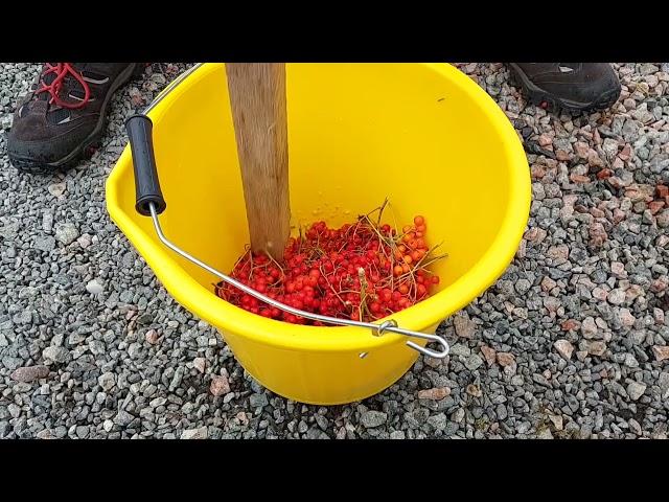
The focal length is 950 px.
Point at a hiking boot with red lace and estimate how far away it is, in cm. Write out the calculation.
Pixel: (65, 114)
Edge pixels: (15, 166), (114, 63)
Apparent size = sqrt((114 - 15)**2 + (166 - 63)**2) = 143 px
Actual size ~ 15.2 cm
Depth = focal length * actual size / apparent size = 950 * 15.2 / 143 = 101.0 cm
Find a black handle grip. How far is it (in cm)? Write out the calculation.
Pixel: (144, 165)
Edge pixels: (137, 115), (150, 214)
Apparent size = sqrt((150 - 137)**2 + (214 - 115)**2) = 100 px
Actual size ~ 7.1 cm
Depth = focal length * actual size / apparent size = 950 * 7.1 / 100 = 67.5 cm
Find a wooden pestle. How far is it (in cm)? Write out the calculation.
Pixel: (261, 151)
Edge pixels: (253, 63), (276, 259)
Apparent size = sqrt((276 - 253)**2 + (259 - 63)**2) = 197 px
Actual size ~ 15.1 cm
Depth = focal length * actual size / apparent size = 950 * 15.1 / 197 = 72.8 cm
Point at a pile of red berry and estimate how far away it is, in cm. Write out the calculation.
Pixel: (340, 272)
Edge pixels: (216, 291), (444, 255)
Apparent size = sqrt((444 - 216)**2 + (291 - 255)**2) = 231 px
Actual size ~ 20.2 cm
Depth = focal length * actual size / apparent size = 950 * 20.2 / 231 = 83.1 cm
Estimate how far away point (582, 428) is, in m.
0.849
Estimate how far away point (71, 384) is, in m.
0.869
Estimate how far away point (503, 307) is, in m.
0.909
